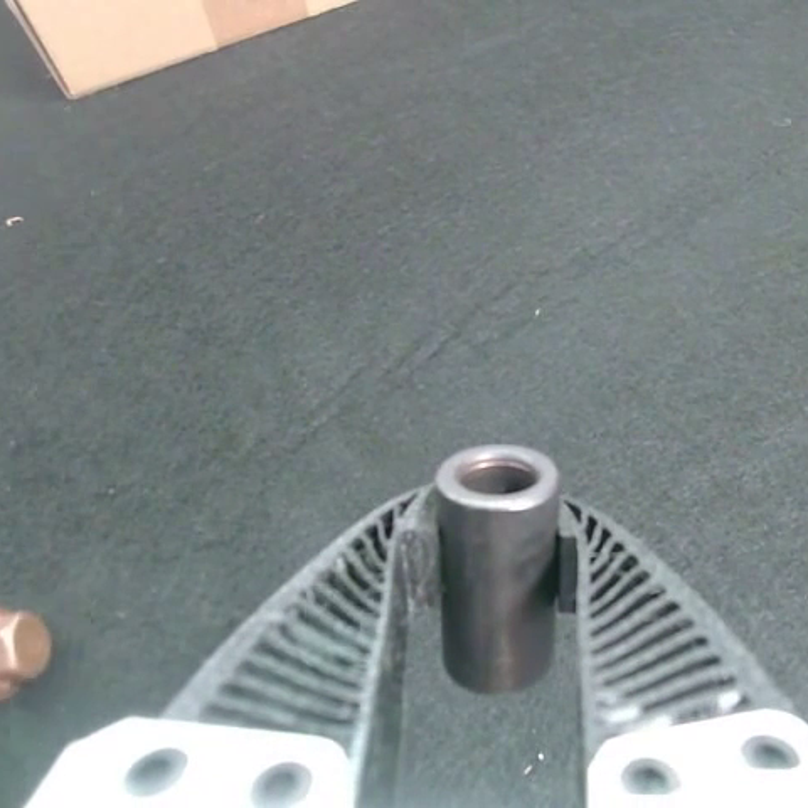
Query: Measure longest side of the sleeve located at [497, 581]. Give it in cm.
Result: Around 4.1 cm.
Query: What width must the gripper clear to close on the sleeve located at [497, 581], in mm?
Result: Around 18 mm.
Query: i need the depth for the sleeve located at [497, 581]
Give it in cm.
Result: Around 11.8 cm.
